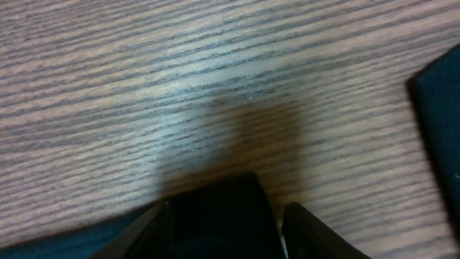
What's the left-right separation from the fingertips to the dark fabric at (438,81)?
8.4 centimeters to the right.
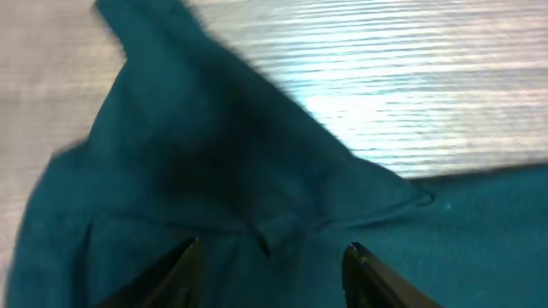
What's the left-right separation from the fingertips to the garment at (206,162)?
3.6 centimeters to the left.
